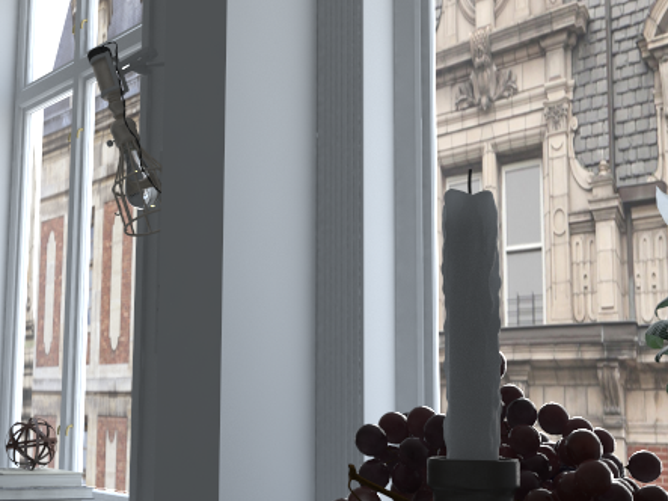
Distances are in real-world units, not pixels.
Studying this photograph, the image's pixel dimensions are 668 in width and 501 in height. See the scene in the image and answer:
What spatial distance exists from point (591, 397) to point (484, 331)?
2.14m

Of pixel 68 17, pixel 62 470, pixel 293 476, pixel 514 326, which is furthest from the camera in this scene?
pixel 68 17

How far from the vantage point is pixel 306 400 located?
259 cm

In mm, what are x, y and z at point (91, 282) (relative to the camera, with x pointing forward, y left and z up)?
(4202, 768, -103)

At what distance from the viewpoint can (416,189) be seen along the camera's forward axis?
9.41ft

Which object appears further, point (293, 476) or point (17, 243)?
point (17, 243)

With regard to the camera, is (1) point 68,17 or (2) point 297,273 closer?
(2) point 297,273

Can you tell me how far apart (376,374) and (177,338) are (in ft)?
1.66

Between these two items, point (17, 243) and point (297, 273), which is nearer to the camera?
point (297, 273)

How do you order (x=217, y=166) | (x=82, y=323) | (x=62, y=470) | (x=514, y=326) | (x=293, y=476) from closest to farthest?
(x=217, y=166)
(x=293, y=476)
(x=514, y=326)
(x=62, y=470)
(x=82, y=323)

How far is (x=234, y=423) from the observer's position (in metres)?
2.34

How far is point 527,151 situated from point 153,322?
91 centimetres

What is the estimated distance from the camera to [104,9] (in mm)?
4276

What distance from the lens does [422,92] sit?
291cm

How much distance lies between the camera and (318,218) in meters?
2.67

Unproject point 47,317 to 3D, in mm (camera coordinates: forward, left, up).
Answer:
(4489, 970, -228)

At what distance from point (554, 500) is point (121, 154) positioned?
1.89 metres

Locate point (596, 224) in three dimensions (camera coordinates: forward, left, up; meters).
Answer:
(2.78, -0.53, 0.06)

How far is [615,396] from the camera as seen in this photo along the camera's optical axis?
273 centimetres

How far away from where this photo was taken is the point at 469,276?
26.3 inches

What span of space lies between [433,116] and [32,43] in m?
2.36

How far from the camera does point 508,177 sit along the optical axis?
2843mm

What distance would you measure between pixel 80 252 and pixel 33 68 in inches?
35.7
